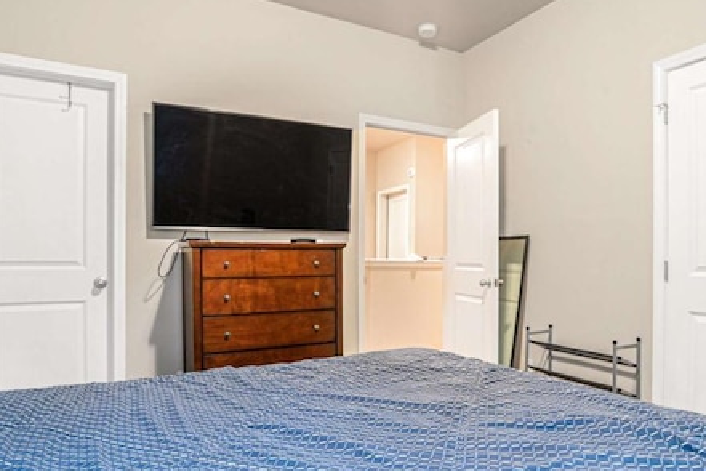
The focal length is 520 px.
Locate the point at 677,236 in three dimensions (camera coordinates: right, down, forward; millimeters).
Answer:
(1639, 2, 2494)

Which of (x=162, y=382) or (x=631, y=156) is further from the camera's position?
(x=631, y=156)

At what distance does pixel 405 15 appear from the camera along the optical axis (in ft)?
11.8

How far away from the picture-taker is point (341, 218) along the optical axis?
361 cm

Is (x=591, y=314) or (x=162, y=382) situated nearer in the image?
(x=162, y=382)

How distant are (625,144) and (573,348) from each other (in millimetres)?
1220

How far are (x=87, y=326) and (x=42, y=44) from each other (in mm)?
1503

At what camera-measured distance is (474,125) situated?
3.66 metres

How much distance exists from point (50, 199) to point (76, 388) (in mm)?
1778

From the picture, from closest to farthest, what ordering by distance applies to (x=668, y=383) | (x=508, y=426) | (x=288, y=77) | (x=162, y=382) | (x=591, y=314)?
(x=508, y=426), (x=162, y=382), (x=668, y=383), (x=591, y=314), (x=288, y=77)

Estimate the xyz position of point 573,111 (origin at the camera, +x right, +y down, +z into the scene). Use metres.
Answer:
(1.36, -0.76, 3.14)

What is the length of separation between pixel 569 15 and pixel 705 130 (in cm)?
122

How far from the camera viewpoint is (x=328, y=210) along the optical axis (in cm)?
357

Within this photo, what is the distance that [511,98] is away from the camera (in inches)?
144

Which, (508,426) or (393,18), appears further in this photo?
(393,18)

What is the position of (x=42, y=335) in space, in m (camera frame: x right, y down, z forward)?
(-1.64, 0.54, 2.93)

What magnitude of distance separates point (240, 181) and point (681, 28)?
8.36ft

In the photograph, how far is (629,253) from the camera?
2744mm

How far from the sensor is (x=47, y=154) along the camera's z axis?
299 centimetres

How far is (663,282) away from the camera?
254 cm

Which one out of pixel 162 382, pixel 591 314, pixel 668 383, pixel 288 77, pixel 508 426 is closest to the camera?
pixel 508 426

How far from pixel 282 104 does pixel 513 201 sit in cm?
170

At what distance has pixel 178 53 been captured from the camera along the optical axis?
3.26 metres
